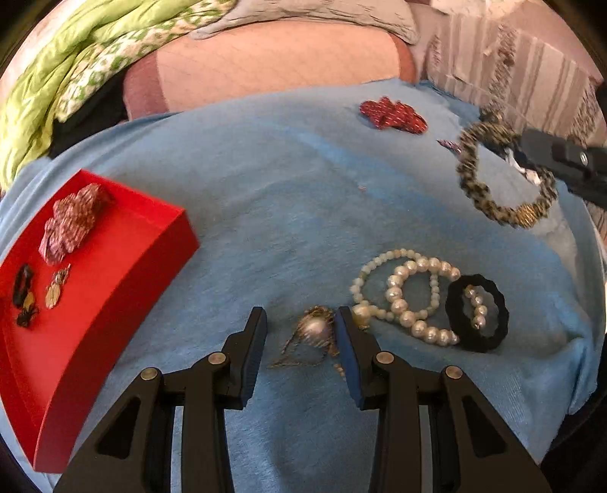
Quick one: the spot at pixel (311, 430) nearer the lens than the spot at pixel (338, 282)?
Yes.
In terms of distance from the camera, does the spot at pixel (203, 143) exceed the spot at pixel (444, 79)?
No.
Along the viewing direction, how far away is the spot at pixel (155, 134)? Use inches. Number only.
11.6
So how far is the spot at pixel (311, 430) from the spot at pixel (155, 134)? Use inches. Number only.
17.0
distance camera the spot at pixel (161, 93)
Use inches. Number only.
13.3
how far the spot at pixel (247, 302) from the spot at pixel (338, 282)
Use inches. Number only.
2.2
